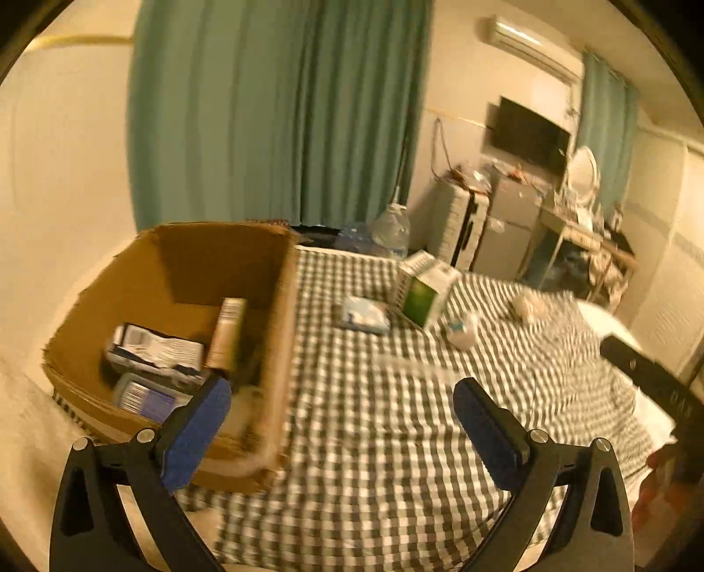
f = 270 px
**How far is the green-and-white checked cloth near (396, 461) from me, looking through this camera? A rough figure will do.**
26 cm.

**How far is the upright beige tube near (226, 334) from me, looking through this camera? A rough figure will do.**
28 cm.

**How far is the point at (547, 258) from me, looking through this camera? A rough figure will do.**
163 cm.

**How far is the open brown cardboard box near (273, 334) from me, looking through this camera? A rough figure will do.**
21 cm.

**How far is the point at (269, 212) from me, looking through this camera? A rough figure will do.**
174 cm.

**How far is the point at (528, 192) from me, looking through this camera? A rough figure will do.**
139 cm.

